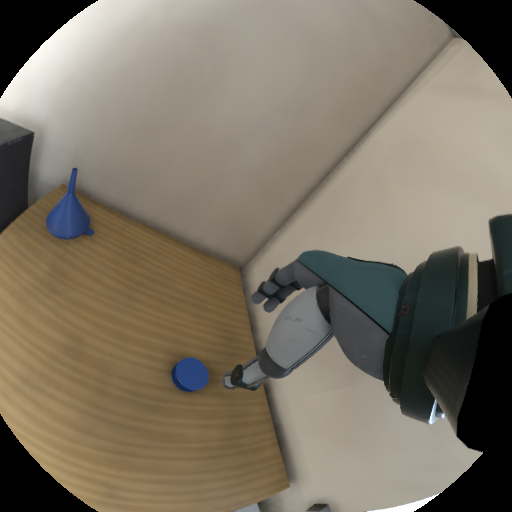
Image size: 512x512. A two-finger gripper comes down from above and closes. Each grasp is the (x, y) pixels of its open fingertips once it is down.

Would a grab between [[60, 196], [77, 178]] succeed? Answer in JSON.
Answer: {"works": true}

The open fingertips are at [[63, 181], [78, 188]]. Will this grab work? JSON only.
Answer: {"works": true}

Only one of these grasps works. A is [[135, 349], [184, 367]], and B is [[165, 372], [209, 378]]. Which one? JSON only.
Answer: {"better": "B", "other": "finger_hits_object"}

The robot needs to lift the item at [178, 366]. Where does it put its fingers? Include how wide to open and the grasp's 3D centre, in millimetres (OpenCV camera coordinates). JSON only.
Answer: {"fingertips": [[175, 356], [201, 394]], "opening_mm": 75, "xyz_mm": [-108, 190, 229]}

